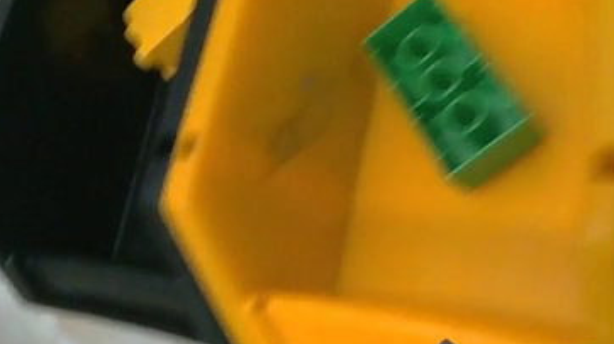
Not the length, the width: how wide is the green lego?
(A) 3.0 centimeters (B) 1.2 centimeters (C) 1.9 centimeters
Answer: A
I'd like the real length of the green lego, please.
(A) 3.7 centimeters (B) 21.6 centimeters (C) 6.6 centimeters (D) 11.9 centimeters
Answer: C
